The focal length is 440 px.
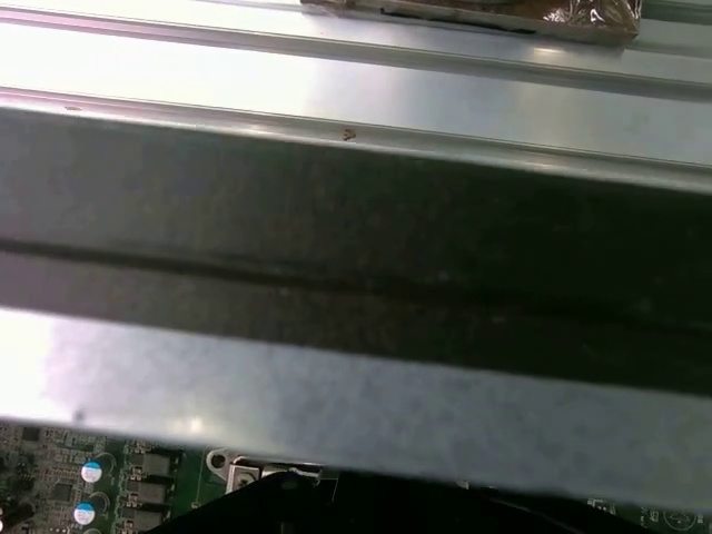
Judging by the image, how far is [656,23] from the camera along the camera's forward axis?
211 millimetres

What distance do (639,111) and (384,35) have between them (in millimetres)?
126

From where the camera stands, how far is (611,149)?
205mm

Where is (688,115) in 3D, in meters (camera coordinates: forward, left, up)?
(0.206, -0.158, 0.074)

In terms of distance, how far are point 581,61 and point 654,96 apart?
38 millimetres

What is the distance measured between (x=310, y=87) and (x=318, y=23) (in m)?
0.032

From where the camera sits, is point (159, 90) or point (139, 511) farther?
point (159, 90)

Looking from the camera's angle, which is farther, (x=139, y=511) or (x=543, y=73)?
(x=543, y=73)

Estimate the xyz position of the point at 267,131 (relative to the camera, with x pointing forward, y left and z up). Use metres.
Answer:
(0.209, 0.041, 0.067)

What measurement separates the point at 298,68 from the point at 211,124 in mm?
49

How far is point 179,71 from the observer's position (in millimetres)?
208

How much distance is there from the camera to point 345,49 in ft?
0.688

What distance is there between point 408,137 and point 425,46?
0.045 meters

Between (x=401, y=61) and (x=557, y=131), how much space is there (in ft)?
0.266

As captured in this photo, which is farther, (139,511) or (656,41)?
(656,41)

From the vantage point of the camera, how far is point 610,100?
0.680 feet

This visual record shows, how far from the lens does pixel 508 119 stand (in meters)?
0.207

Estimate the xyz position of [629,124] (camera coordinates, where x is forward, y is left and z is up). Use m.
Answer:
(0.206, -0.130, 0.070)

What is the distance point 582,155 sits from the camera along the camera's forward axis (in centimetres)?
20.5

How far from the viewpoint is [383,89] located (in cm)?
20.8

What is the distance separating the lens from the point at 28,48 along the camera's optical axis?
8.24 inches
